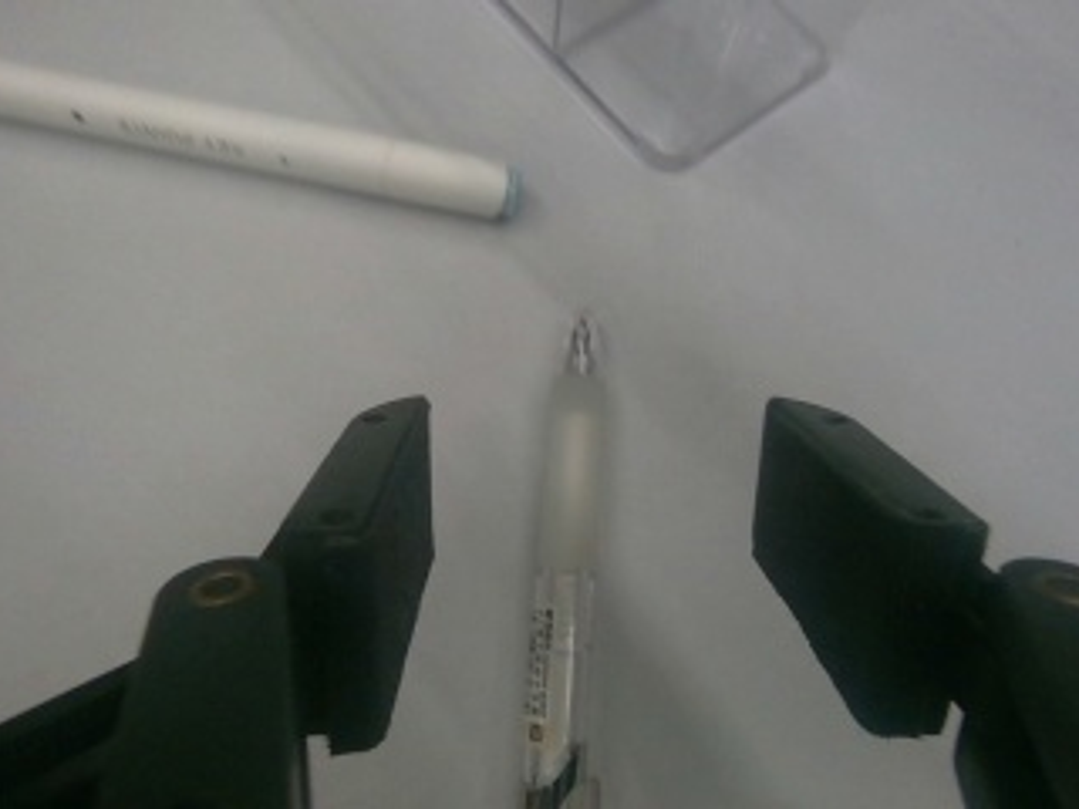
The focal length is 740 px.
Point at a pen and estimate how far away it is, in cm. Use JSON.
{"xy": [558, 733], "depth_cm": 13.4}
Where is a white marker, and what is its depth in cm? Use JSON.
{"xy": [355, 160], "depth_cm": 15.9}
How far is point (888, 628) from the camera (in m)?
0.072
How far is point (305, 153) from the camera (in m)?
0.161
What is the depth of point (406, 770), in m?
0.134
